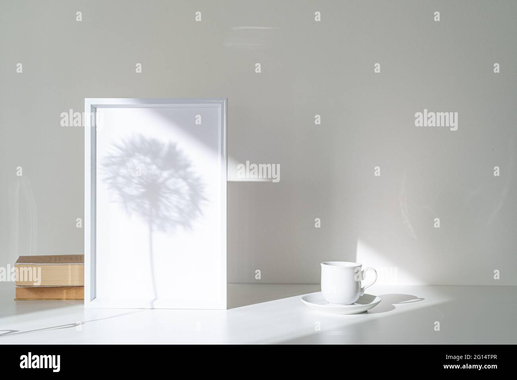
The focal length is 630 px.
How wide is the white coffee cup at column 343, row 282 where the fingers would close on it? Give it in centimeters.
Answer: approx. 6.9 cm
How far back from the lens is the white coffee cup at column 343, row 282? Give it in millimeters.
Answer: approx. 1006 mm
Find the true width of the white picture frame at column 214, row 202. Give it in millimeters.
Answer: approx. 230 mm
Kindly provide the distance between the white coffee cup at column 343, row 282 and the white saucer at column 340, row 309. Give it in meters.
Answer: approx. 0.044 m
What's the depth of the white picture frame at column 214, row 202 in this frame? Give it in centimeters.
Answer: approx. 103.8 cm
